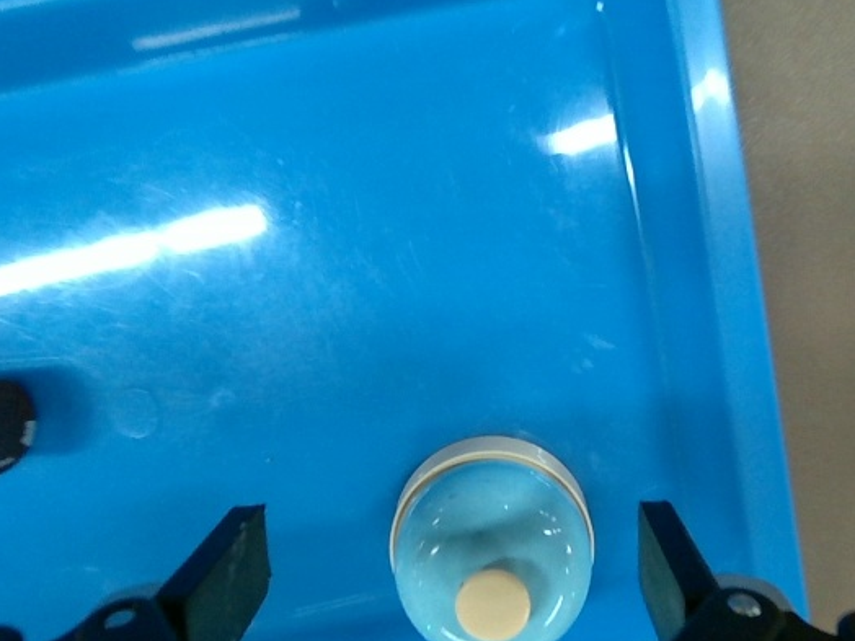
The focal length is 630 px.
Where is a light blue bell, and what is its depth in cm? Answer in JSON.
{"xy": [493, 547], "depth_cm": 17.5}
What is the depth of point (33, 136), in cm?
20.0
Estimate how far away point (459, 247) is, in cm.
20.3
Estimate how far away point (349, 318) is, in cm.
20.5
